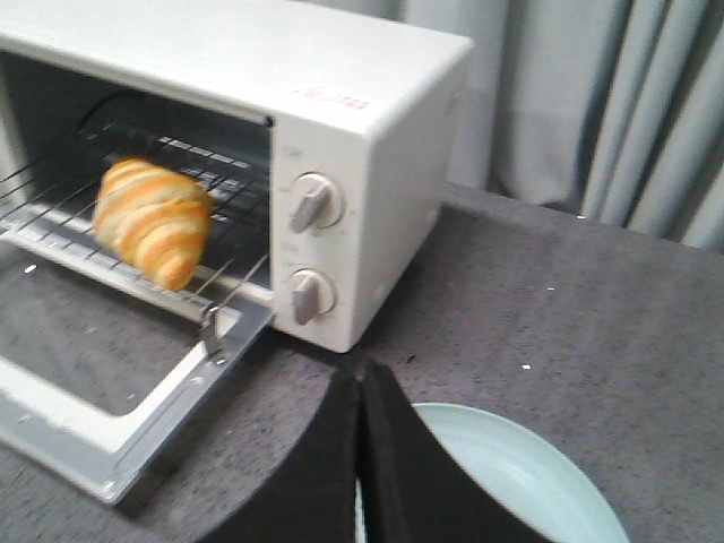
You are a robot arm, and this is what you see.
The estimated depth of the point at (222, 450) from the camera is 14.6 inches.
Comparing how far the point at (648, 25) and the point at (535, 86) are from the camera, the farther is the point at (535, 86).
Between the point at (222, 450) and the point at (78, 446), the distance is 3.4 inches.
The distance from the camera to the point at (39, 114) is 18.9 inches.
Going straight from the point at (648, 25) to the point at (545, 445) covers 15.8 inches.
